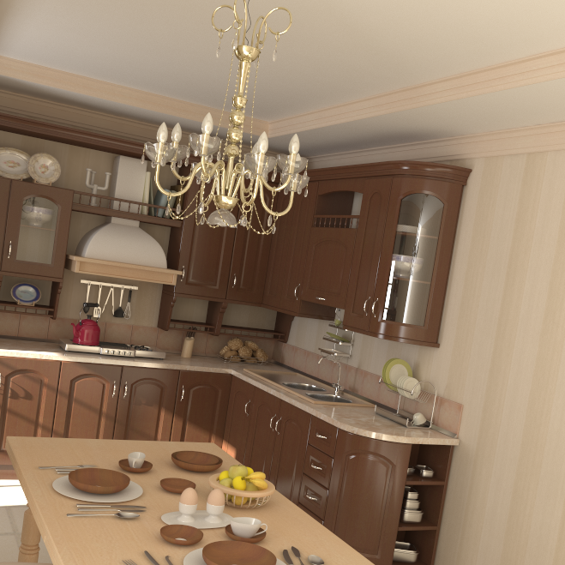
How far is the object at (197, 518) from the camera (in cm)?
241.2
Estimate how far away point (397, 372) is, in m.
4.46
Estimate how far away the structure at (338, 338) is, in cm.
526.4
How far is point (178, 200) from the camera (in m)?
5.58
